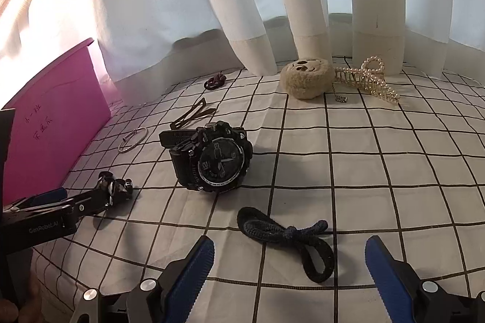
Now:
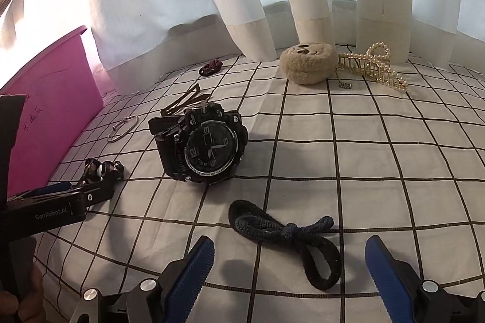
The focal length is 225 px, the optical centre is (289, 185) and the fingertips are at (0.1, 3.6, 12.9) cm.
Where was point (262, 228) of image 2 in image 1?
[267, 231]
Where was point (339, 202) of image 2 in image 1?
[333, 208]
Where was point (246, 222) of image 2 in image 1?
[253, 225]
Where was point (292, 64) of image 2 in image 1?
[291, 80]
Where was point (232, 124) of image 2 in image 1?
[239, 140]
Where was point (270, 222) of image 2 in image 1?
[273, 226]
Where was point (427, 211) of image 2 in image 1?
[413, 214]
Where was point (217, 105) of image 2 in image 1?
[226, 124]
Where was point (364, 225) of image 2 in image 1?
[356, 227]
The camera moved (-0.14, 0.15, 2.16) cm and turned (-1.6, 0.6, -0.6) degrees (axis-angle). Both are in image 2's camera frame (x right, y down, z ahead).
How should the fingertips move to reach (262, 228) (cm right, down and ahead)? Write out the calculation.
Same point in image 1: (267, 231)
Lens distortion: small
With the camera's turn undone = (267, 231) rotated by (1.6, -0.6, 0.6) degrees = (264, 224)
Parallax in y = 224 - 228 = -4 px, too small to triangulate
Depth by eye ≈ 12.0 cm
Right of the camera = (x - centre x) × depth / focal length = (262 - 289) × 12.0 / 225 = -1.4 cm
Down from the camera = (y - centre y) × depth / focal length = (228 - 185) × 12.0 / 225 = 2.3 cm
Offset = (right, down, depth) - fingertips = (-1.4, 2.3, 12.0) - (0.1, 3.6, 12.9) = (-1.5, -1.3, -0.9) cm
Between the fingers? maybe
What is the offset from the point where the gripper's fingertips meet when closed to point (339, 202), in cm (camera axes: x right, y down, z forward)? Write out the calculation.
Same point in image 1: (333, 208)
Lens distortion: small
With the camera's turn undone = (333, 208) rotated by (1.6, -0.6, 0.6) degrees = (330, 202)
Parallax in x = 330 - 339 = -9 px, too small to triangulate
Depth by eye ≈ 14.0 cm
Right of the camera = (x - centre x) × depth / focal length = (339 - 289) × 14.0 / 225 = 3.1 cm
Down from the camera = (y - centre y) × depth / focal length = (202 - 185) × 14.0 / 225 = 1.1 cm
Offset = (right, down, depth) - fingertips = (3.1, 1.1, 14.0) - (0.1, 3.6, 12.9) = (3.0, -2.5, 1.1) cm
Between the fingers? no
